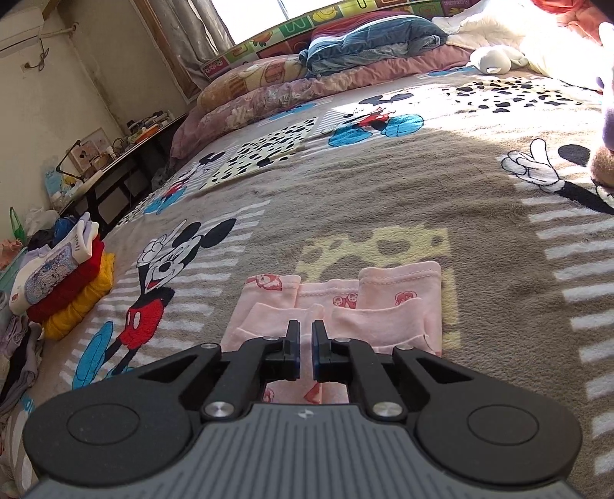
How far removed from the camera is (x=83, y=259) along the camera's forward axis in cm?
36.8

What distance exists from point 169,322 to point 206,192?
373mm

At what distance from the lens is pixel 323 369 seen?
0.089m

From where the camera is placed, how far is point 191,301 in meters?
0.285

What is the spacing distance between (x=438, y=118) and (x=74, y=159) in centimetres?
201.0

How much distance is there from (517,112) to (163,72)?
6.354 ft

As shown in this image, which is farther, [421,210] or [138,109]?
[138,109]

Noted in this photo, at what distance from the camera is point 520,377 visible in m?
0.112

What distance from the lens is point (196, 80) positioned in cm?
136.3

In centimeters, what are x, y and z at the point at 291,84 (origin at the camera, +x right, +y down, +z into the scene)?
(-4.7, -68.2, 96.9)

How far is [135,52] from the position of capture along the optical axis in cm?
130.5

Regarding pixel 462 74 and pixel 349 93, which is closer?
pixel 462 74

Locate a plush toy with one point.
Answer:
(606, 115)

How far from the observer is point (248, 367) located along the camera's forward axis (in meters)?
0.075

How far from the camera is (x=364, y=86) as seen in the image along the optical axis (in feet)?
2.792

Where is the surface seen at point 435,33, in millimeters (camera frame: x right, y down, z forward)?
(466, -796, 690)

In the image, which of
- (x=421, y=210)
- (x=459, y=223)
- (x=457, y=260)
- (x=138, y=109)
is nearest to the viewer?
(x=457, y=260)

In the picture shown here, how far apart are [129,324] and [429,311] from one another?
0.337 metres
